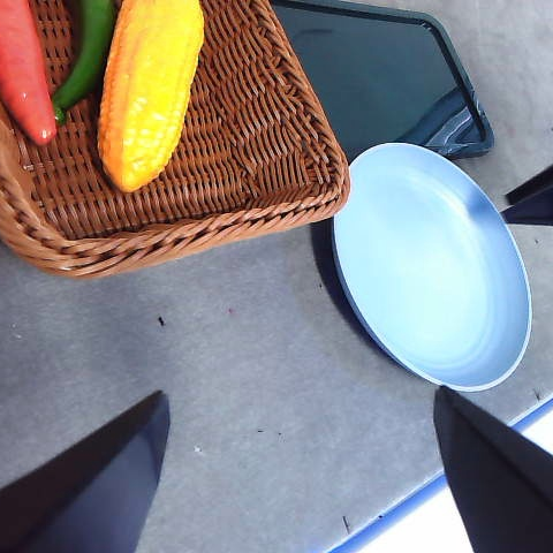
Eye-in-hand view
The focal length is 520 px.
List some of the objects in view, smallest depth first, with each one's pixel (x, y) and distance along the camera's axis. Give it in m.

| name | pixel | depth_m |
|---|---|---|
| yellow corn cob | [151, 68] | 0.278 |
| green chili pepper | [96, 19] | 0.298 |
| light blue plate | [426, 262] | 0.429 |
| dark green tray | [378, 75] | 0.482 |

